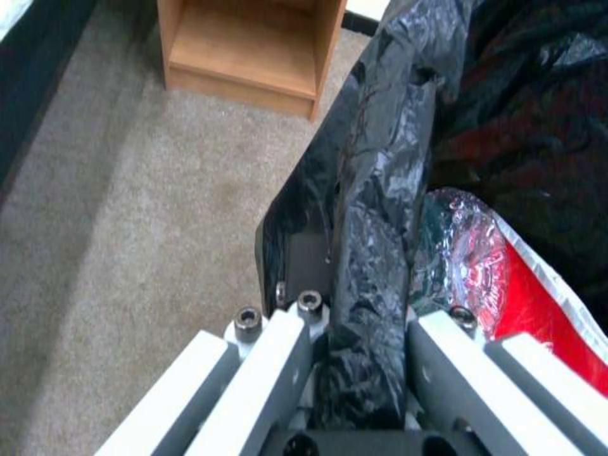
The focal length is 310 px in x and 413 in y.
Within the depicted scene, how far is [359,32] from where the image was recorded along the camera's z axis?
108.3cm

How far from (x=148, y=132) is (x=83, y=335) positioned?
0.357 metres

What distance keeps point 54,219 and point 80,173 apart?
8.8 centimetres

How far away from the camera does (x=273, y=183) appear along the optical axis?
2.424ft

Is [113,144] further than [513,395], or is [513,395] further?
[113,144]

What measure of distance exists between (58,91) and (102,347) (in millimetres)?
461

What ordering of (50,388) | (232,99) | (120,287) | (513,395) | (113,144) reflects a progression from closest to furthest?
1. (513,395)
2. (50,388)
3. (120,287)
4. (113,144)
5. (232,99)

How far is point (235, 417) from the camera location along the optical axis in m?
0.061

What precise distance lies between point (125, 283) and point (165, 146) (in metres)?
0.256

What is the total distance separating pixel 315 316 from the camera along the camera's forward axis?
95mm

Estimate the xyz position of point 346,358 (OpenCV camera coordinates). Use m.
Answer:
(0.011, 0.024, 0.076)

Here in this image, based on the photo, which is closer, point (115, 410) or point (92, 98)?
point (115, 410)

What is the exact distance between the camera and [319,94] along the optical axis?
0.800m

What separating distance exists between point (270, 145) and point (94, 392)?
0.528 meters

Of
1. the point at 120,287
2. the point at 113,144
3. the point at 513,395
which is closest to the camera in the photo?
the point at 513,395

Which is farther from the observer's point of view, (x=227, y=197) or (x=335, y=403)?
(x=227, y=197)

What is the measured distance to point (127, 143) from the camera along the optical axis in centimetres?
67.9

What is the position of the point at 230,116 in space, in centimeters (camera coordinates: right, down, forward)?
(-18.3, -21.6, 79.0)

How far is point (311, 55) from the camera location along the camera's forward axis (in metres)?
0.859

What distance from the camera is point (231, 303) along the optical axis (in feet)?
1.990

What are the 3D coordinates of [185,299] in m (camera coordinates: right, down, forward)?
(-0.223, 0.102, 0.586)

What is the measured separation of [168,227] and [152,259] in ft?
0.200

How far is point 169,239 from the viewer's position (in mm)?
622
